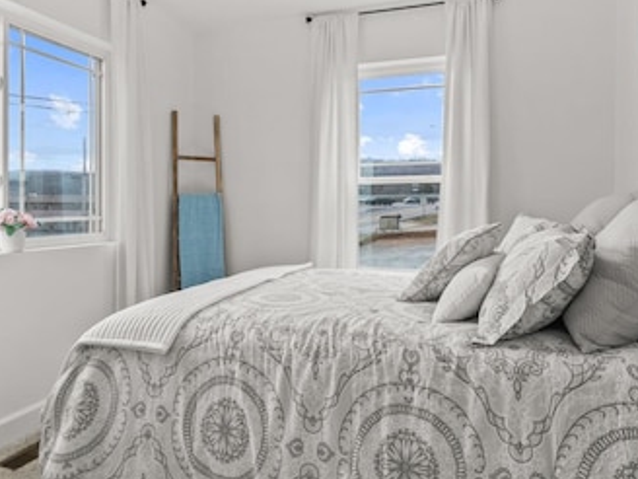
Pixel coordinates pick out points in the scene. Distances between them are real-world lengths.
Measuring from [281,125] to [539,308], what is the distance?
286 cm

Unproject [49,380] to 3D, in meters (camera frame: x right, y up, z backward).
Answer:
(-1.45, -0.75, -2.86)

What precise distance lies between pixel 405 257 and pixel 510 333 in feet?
7.75

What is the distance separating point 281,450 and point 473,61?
279 cm

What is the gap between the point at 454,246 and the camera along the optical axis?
2.21 m

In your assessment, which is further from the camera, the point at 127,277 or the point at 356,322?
the point at 127,277

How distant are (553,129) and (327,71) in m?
1.56

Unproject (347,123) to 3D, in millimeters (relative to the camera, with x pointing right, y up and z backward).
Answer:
(196, 834, -3797)

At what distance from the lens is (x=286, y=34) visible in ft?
13.0

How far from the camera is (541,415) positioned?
1.44m

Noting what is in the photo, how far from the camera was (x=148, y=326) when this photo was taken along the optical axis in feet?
6.14

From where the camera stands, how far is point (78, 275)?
120 inches

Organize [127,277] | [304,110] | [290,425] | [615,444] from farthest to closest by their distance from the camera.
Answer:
1. [304,110]
2. [127,277]
3. [290,425]
4. [615,444]

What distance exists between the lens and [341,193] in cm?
382

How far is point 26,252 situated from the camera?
2699 mm

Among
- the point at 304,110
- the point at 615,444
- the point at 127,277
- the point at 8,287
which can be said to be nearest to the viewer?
the point at 615,444

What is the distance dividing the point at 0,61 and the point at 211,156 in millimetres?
1747

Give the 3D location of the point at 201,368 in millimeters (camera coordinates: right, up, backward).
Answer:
(-397, -429, -1798)

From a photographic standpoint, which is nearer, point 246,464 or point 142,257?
point 246,464

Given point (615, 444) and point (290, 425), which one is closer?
point (615, 444)

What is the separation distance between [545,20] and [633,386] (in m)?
2.76

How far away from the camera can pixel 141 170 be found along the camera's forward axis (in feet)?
11.3

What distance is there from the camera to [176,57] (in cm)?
395
